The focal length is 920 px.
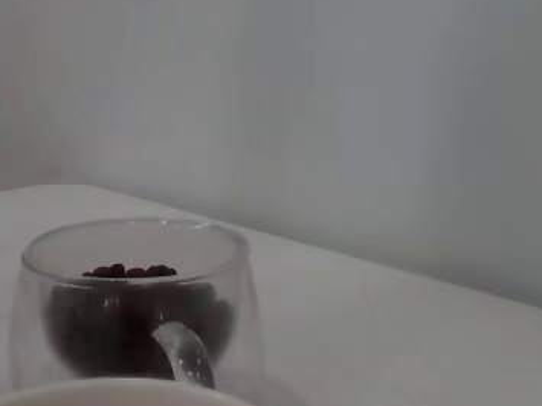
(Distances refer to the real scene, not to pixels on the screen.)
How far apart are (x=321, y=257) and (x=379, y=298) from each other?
0.261ft

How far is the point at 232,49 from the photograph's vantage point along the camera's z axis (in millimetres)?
647

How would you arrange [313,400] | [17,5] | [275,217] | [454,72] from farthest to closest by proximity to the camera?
[17,5] → [275,217] → [454,72] → [313,400]

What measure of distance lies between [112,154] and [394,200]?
297mm

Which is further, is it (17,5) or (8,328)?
(17,5)

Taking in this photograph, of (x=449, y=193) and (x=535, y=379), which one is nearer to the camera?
(x=535, y=379)

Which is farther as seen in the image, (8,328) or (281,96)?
(281,96)

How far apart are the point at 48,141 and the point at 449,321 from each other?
1.526 ft

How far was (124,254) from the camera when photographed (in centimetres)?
42.1

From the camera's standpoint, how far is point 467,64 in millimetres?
511

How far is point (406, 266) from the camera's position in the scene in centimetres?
57.8

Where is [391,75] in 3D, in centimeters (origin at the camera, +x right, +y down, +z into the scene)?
(7.1, -7.5, 54.8)

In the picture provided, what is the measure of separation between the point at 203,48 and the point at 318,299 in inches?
9.17

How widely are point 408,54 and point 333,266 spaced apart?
13.9 centimetres

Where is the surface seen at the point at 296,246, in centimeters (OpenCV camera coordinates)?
(1.7, 2.9, 62.1)

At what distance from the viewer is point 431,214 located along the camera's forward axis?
0.555 m

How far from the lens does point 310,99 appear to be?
0.600 metres

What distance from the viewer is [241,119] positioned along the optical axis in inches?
25.59

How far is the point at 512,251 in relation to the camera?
0.525m

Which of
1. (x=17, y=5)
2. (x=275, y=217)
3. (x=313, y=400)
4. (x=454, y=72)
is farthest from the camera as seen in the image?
(x=17, y=5)

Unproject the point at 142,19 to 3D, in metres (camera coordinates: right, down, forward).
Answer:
(-0.100, -0.144, 0.711)

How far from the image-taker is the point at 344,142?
58.7cm

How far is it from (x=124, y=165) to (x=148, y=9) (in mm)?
137
